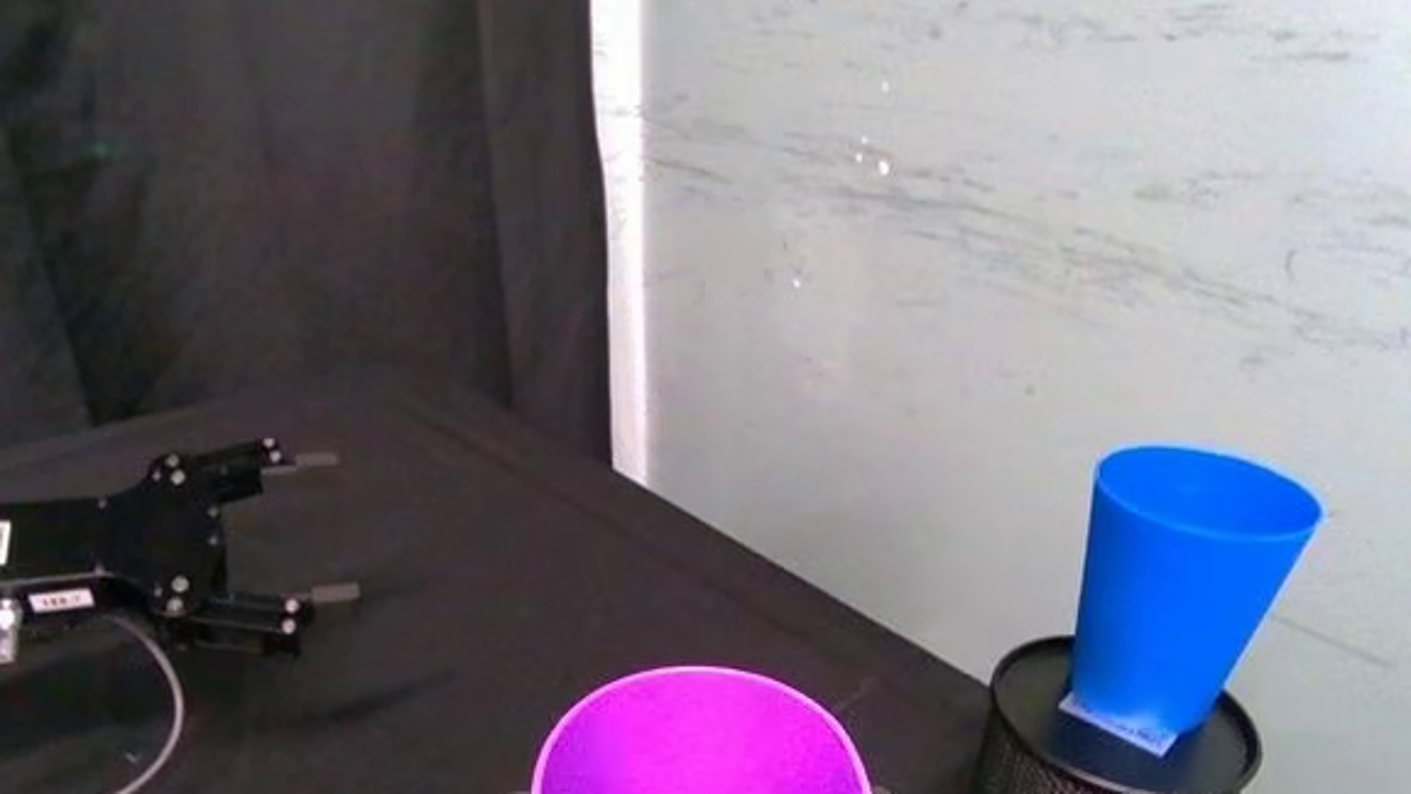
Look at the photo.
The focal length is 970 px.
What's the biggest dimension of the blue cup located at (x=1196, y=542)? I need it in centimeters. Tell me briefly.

From one end to the other, the blue cup located at (x=1196, y=542) is roughly 9.5 cm.

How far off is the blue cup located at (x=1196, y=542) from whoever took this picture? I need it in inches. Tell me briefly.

The blue cup located at (x=1196, y=542) lies at roughly 10.8 in from the camera.

